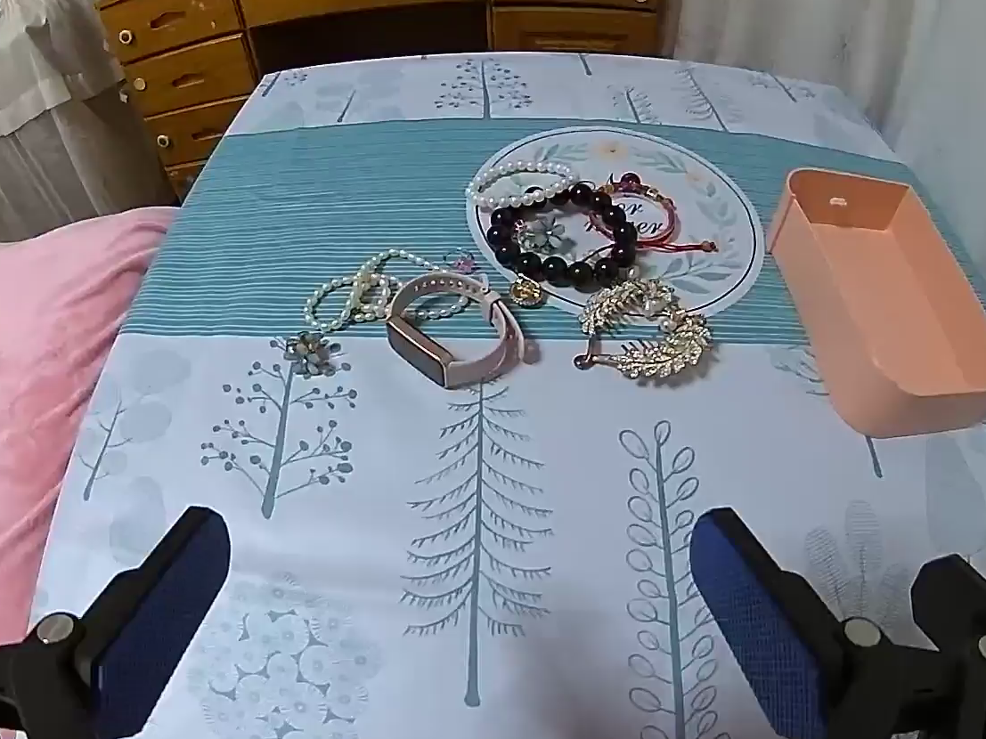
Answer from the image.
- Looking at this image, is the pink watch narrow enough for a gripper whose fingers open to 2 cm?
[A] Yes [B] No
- [B] No
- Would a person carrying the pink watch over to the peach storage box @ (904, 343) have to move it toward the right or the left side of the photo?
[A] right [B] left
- [A] right
